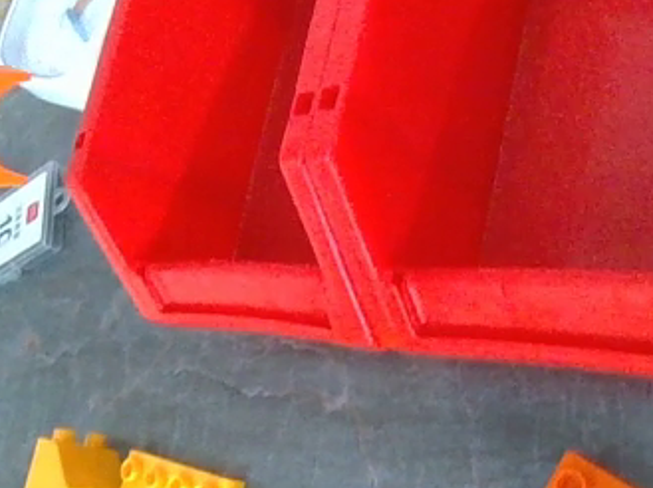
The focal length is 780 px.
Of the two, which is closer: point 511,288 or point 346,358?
point 511,288

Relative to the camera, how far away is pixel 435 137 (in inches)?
9.15

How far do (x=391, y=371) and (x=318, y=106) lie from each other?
0.100 m

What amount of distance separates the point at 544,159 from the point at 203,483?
169mm

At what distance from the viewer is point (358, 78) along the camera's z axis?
206 millimetres

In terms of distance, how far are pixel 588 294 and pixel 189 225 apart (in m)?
0.178

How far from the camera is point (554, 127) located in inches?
9.80

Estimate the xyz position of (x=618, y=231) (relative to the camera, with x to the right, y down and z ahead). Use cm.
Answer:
(8.5, -0.4, 22.4)

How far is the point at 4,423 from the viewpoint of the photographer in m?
0.416

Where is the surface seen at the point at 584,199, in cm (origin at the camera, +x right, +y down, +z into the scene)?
(7.8, -1.3, 23.4)

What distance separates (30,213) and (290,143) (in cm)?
28.4

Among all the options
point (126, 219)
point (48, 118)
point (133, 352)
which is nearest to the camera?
point (126, 219)

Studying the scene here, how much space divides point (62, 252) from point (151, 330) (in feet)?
0.339

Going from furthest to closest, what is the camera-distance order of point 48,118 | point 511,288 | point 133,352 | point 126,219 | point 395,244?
point 48,118 → point 133,352 → point 126,219 → point 395,244 → point 511,288

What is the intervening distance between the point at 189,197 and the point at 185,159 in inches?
0.58

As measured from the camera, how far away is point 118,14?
300mm

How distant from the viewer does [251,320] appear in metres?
0.268

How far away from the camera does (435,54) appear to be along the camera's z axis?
0.232 meters

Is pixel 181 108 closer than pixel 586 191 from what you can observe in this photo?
No

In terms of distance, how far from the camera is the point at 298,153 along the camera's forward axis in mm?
206

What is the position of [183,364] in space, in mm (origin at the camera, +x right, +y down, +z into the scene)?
(-62, 52, 335)

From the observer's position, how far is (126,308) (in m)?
0.376

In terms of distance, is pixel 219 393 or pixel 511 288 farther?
pixel 219 393
